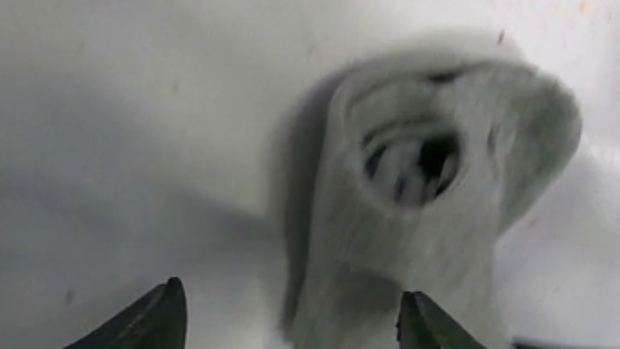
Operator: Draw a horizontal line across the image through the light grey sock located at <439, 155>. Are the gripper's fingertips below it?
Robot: Yes.
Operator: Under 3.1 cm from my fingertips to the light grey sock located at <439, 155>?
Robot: No.
